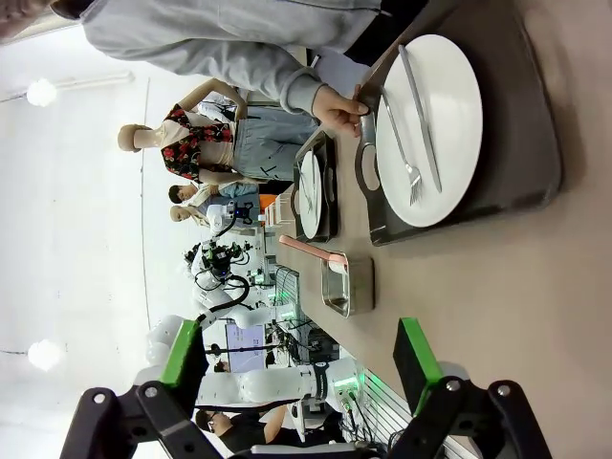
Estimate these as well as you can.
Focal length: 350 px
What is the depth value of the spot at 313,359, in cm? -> approx. 221.0 cm
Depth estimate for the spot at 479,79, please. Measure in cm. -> approx. 33.4 cm
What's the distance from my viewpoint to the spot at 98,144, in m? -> approx. 4.363 m
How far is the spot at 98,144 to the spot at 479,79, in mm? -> approx. 5318 mm
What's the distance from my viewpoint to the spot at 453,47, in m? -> approx. 0.351 m
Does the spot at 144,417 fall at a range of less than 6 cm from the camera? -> no
